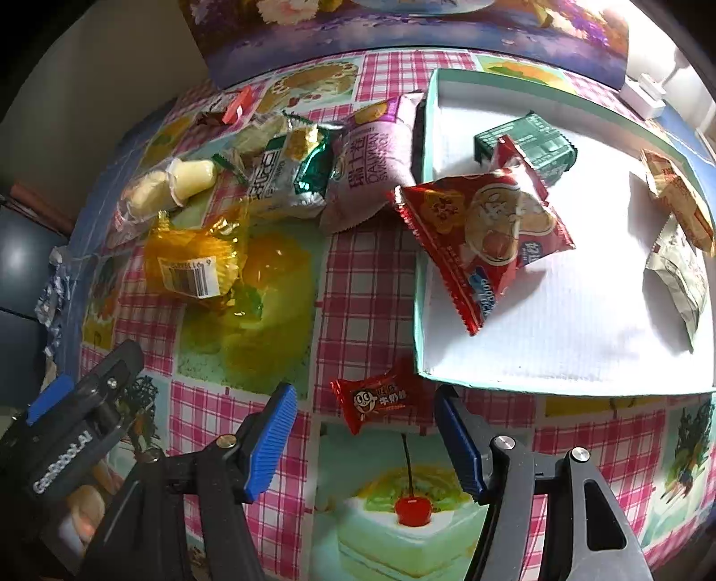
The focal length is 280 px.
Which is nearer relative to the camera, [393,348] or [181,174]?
[393,348]

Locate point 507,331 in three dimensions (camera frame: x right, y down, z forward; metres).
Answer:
(0.075, 0.009, 0.129)

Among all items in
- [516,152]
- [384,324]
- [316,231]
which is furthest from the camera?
[316,231]

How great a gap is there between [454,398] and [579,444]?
99 millimetres

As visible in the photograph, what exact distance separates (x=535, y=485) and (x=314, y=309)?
137mm

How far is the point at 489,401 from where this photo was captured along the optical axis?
12.6cm

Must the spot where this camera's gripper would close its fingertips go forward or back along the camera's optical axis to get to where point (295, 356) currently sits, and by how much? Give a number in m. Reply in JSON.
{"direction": "forward", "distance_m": 0.024}

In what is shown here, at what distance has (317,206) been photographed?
14.7 cm

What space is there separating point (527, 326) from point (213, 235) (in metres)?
0.187

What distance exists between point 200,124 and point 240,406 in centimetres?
35.0

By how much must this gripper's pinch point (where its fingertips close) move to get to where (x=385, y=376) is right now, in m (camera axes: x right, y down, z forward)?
(0.011, -0.006, 0.007)

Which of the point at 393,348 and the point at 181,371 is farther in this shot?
the point at 181,371

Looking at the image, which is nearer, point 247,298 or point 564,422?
point 564,422

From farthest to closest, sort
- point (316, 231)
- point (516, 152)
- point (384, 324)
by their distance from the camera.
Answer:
point (316, 231) → point (384, 324) → point (516, 152)

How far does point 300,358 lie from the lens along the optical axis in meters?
0.152

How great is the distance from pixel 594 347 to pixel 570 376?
0.080 ft

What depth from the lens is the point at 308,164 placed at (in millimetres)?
141

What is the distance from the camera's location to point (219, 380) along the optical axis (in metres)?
0.161

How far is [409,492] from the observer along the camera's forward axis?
0.123 m

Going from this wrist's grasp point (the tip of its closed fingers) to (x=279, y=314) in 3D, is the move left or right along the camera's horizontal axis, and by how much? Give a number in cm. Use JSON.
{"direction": "left", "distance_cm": 5.1}

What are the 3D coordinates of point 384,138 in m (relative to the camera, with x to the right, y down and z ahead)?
(0.012, -0.095, 0.125)

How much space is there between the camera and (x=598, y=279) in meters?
0.120

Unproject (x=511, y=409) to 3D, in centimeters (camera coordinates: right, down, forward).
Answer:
(7.7, 4.9, 12.2)

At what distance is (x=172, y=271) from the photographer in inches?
5.53

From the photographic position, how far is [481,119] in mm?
159

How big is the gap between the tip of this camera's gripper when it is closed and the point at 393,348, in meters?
0.028

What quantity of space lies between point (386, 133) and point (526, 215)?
8.6cm
